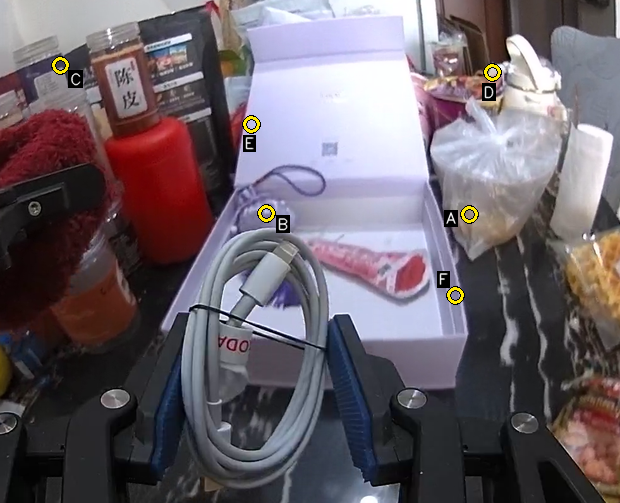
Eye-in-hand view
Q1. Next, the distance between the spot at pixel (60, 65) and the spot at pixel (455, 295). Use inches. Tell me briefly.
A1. Roughly 17.8 in.

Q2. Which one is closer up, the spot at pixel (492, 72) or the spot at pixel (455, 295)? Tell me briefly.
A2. Looks like the spot at pixel (455, 295).

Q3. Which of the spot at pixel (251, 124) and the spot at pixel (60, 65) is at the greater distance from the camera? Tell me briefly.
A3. The spot at pixel (251, 124) is farther.

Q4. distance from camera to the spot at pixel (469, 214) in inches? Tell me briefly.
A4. 15.1 in or so.

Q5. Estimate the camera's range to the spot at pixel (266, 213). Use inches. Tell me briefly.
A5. I'd estimate 16.2 in.

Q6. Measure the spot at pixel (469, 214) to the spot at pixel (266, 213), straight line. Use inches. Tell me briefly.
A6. About 8.5 in.

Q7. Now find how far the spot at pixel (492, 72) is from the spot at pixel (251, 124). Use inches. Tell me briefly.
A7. Looks like 19.7 in.

